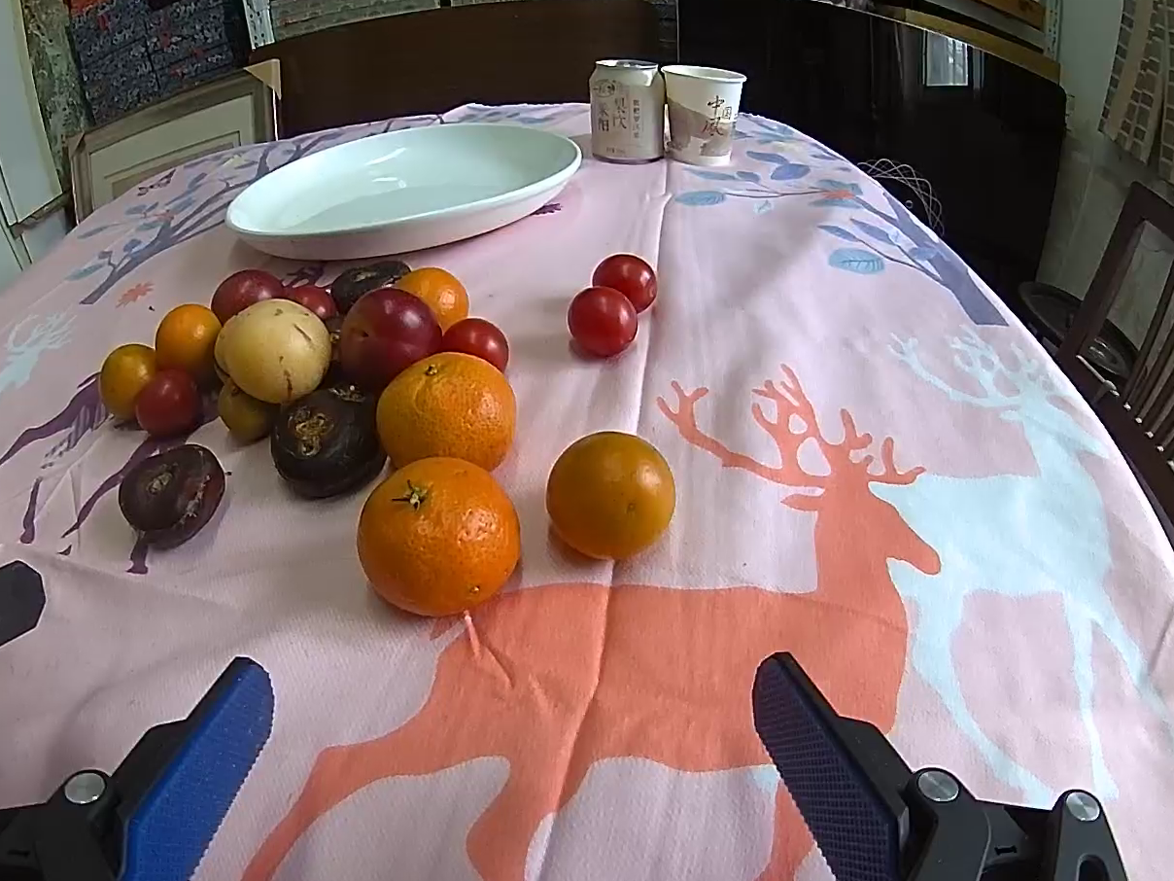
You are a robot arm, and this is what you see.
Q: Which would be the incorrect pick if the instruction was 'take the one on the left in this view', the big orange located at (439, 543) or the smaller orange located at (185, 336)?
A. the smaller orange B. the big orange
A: B.
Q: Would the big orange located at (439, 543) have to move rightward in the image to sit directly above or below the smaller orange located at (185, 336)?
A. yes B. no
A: B.
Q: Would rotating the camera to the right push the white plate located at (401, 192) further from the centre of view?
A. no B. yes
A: B.
